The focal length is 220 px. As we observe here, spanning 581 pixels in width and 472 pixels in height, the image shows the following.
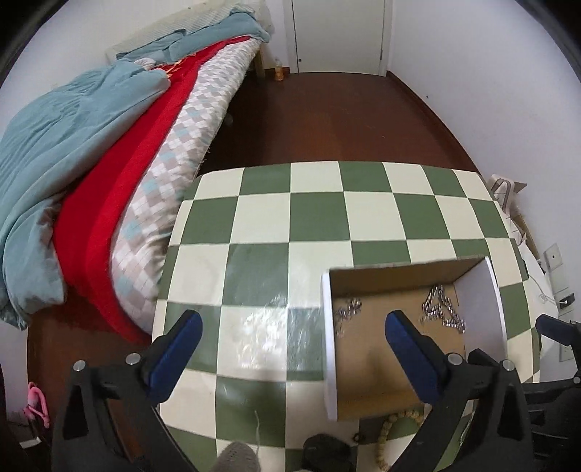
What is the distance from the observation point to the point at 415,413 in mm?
156

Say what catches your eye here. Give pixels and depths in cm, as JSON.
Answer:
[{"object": "checkered table", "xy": [320, 217], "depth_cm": 28.1}, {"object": "bed", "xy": [108, 163], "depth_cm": 32.4}, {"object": "box", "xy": [369, 363], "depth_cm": 19.4}]

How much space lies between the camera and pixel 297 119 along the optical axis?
1.145 meters

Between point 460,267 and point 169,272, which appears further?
point 169,272

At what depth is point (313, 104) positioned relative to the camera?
4.089 ft

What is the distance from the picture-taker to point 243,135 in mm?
1103

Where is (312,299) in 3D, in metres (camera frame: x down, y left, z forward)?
(0.057, -0.021, 0.232)

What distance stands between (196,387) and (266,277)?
0.151m

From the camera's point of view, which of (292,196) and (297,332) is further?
(292,196)

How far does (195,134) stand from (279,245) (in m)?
0.359

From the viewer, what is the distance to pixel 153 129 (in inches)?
14.96

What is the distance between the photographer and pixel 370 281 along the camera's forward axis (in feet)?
0.645

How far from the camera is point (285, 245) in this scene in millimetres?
265

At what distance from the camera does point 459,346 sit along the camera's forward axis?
0.185m

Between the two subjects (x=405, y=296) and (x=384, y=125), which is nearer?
(x=405, y=296)

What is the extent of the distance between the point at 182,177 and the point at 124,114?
292mm

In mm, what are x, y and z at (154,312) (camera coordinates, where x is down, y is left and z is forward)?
(97, 205, 274)

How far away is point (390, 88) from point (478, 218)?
1790 mm
